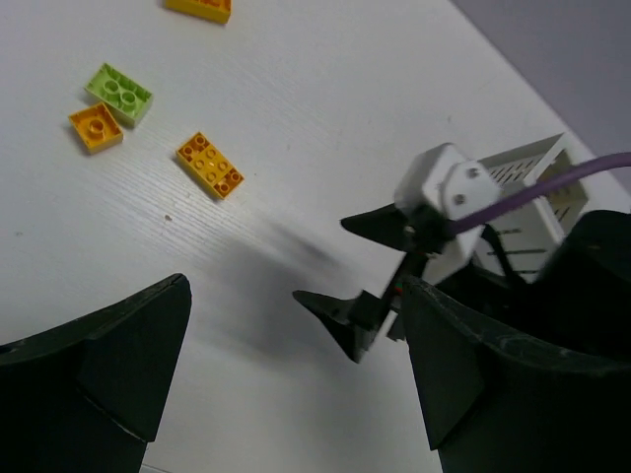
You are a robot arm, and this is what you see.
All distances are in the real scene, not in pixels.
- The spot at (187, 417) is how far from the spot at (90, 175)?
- 0.243 m
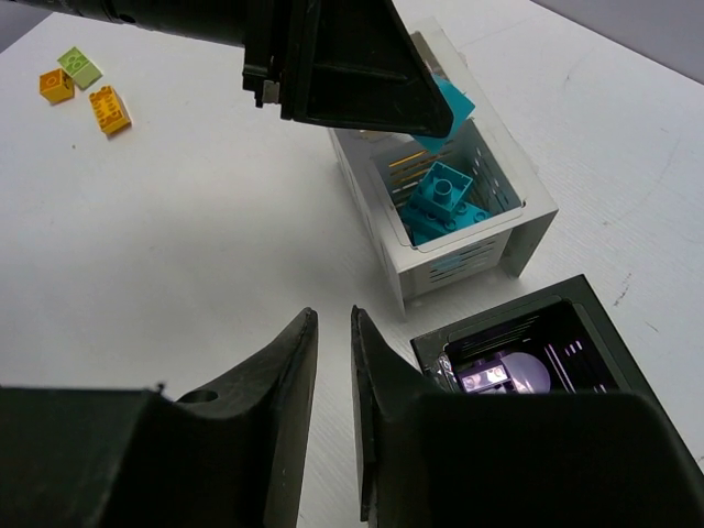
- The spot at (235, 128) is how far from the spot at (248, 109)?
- 0.028 m
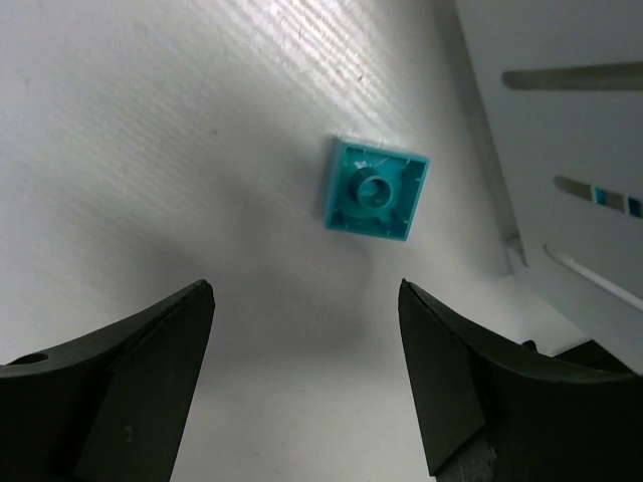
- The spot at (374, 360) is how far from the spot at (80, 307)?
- 0.138 m
